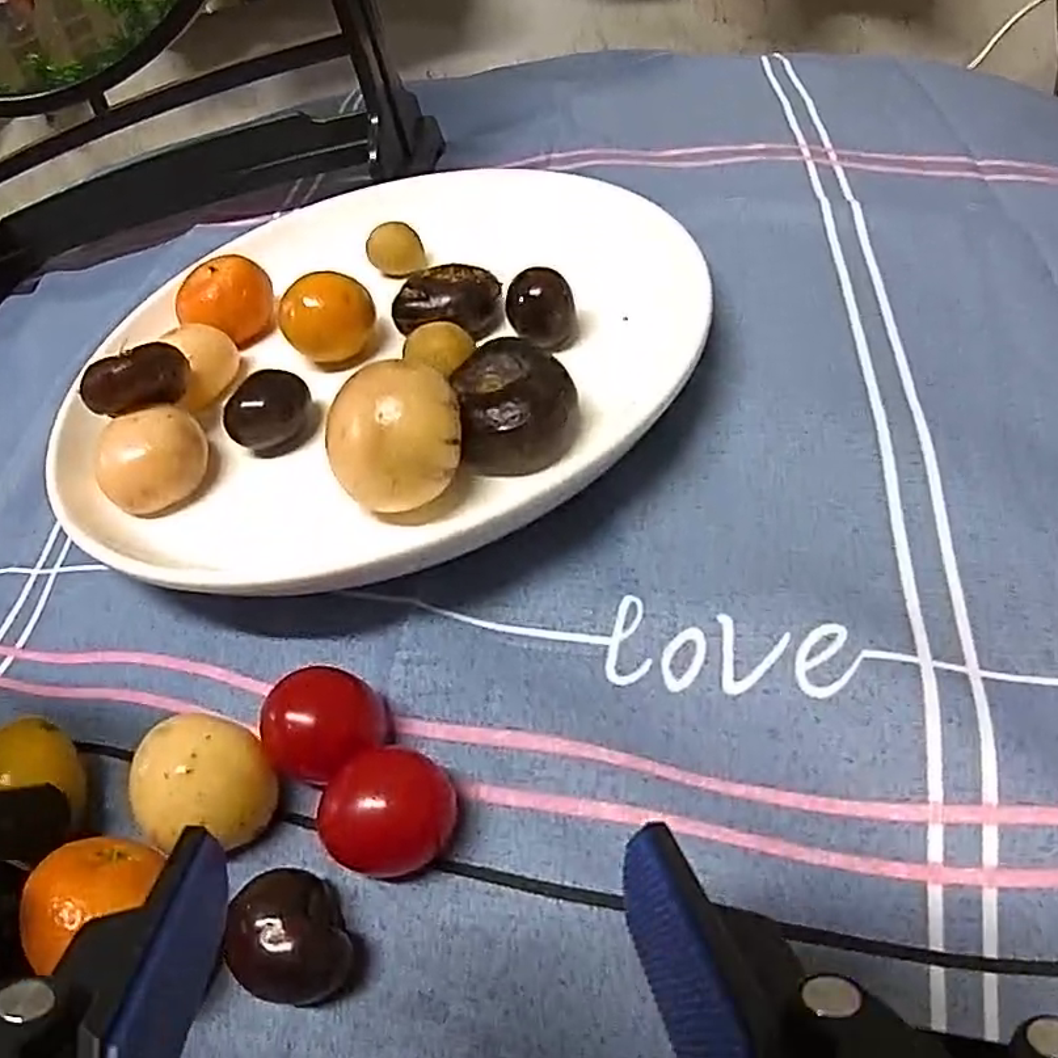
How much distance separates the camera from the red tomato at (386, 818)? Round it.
The depth is 17 cm.
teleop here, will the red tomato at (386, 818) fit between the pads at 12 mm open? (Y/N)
N
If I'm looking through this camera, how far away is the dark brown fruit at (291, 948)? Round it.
I'd say 16 cm.
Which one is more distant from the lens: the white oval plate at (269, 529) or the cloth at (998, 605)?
The white oval plate is farther.
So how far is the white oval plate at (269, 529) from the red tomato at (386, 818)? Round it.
The distance is about 12 cm.
